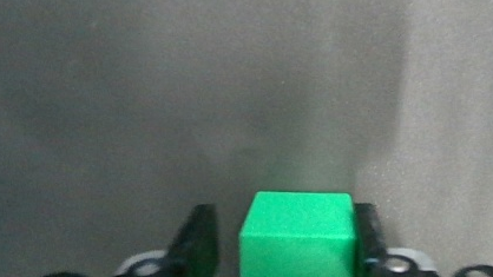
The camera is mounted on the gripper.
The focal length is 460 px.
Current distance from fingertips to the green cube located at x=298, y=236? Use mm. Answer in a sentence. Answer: The green cube located at x=298, y=236 is located 30 mm from the end effector's fingertips.
